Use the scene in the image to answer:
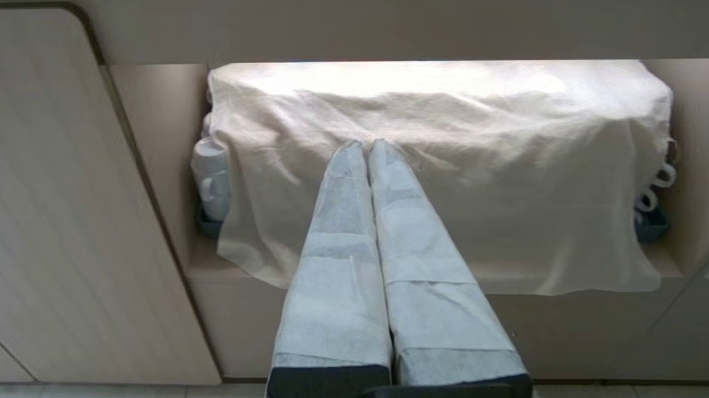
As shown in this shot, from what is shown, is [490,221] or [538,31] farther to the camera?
[490,221]

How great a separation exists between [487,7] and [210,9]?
271 millimetres

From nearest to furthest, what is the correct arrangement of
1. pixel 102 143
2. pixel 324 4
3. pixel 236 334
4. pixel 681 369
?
pixel 324 4, pixel 102 143, pixel 236 334, pixel 681 369

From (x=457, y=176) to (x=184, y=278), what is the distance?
18.59 inches

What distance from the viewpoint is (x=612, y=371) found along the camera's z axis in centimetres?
104.6

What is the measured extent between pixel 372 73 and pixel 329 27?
0.33 m

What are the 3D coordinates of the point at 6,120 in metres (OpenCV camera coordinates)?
(-0.405, -0.091, 0.529)

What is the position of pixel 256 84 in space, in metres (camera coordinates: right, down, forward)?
(-0.164, -0.191, 0.787)

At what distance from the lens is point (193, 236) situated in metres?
0.80

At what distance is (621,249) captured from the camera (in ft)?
2.57

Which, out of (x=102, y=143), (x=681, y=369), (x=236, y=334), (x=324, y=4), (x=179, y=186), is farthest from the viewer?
(x=681, y=369)

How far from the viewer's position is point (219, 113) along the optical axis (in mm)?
794

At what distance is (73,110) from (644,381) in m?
1.21

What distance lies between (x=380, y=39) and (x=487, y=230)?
420 mm

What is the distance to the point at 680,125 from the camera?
800 mm

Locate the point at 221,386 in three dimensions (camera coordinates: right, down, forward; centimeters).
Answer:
(-29.7, 41.9, 106.4)

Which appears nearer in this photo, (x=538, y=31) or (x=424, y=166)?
(x=538, y=31)

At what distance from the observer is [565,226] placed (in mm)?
783

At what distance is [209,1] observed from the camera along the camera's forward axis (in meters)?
0.45

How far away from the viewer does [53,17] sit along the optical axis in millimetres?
447

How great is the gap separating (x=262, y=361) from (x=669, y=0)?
0.90 m

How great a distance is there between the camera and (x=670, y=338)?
3.122 feet

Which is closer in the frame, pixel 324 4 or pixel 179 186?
pixel 324 4
